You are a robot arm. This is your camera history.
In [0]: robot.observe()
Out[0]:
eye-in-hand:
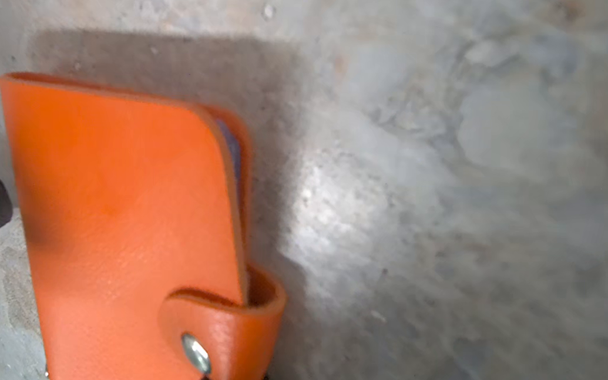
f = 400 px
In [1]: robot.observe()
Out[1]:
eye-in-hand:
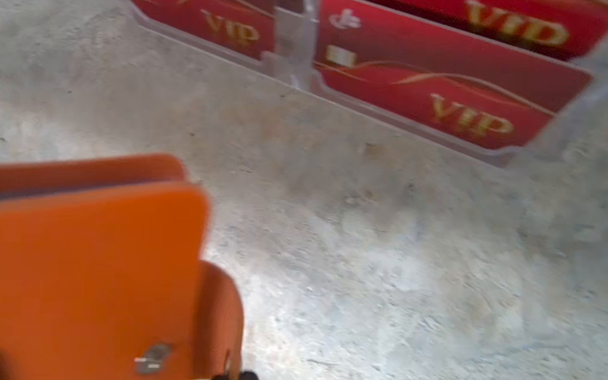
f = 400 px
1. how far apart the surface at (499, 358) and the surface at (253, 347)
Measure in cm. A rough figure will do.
Best guess: 11 cm.
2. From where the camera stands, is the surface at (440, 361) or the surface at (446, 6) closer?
It looks like the surface at (446, 6) is nearer.
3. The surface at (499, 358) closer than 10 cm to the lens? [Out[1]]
Nope.
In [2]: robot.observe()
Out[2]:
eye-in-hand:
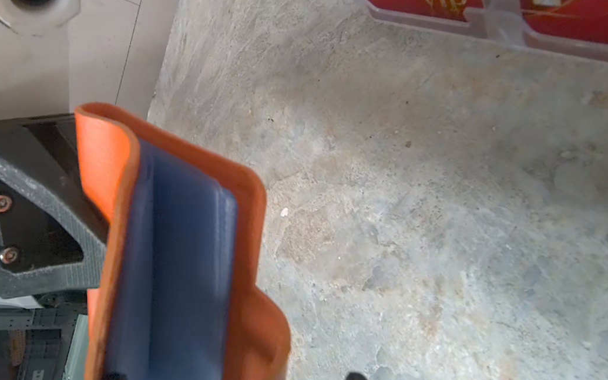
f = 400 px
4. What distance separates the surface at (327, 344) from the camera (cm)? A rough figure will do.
Depth: 28 cm.
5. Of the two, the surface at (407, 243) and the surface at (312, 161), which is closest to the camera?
The surface at (407, 243) sits closer.
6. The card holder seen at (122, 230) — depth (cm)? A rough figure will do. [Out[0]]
8 cm, roughly.
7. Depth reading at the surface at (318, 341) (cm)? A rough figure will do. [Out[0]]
Approximately 9 cm.
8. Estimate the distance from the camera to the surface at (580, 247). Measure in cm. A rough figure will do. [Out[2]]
About 19 cm from the camera.
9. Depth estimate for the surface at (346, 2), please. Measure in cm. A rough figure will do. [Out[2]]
Roughly 31 cm.
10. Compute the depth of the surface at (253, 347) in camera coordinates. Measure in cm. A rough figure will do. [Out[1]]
Close to 21 cm.
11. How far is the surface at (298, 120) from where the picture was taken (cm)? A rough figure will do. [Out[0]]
Close to 7 cm.
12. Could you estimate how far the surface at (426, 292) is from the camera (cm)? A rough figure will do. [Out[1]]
It's roughly 19 cm from the lens.
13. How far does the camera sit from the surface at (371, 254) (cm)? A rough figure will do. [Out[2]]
Its depth is about 26 cm.
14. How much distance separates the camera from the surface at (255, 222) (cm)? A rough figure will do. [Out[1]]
The depth is 20 cm.
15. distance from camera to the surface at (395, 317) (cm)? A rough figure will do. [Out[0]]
8 cm.
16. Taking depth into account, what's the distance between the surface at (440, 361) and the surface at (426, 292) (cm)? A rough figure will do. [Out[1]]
The distance is about 3 cm.
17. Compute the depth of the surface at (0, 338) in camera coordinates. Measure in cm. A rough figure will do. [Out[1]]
It's about 7 cm away.
